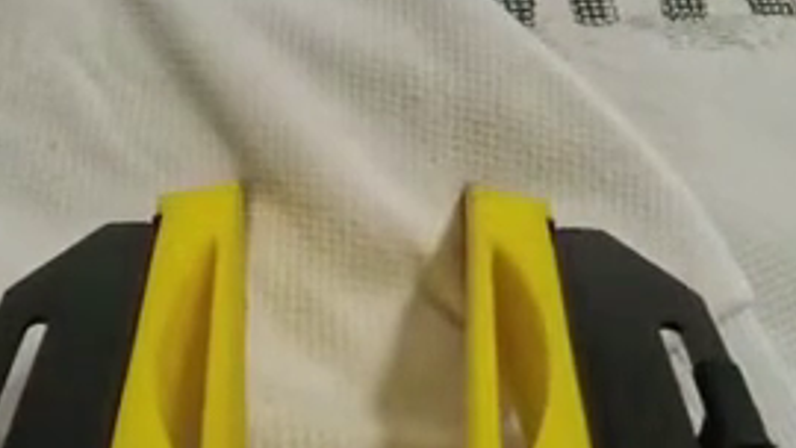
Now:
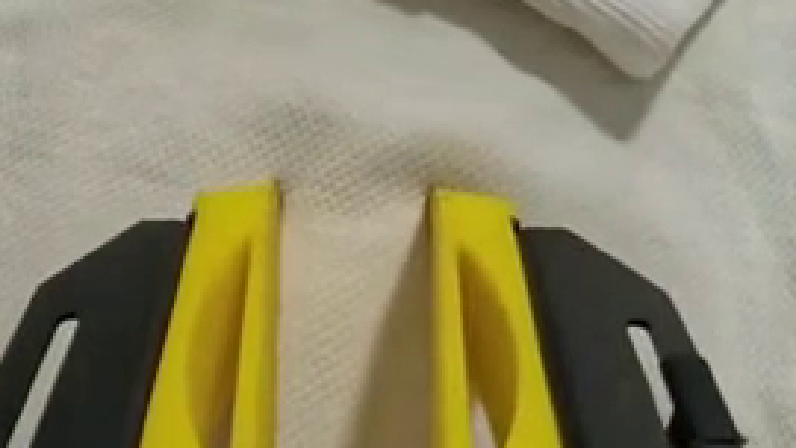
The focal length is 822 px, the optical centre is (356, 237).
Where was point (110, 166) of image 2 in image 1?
out of view
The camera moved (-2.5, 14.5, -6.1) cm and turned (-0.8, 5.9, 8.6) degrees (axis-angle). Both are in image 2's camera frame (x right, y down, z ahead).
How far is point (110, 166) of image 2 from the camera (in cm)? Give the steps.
Same point in image 1: out of view, so can't triangulate
Estimated depth ≈ 18.4 cm
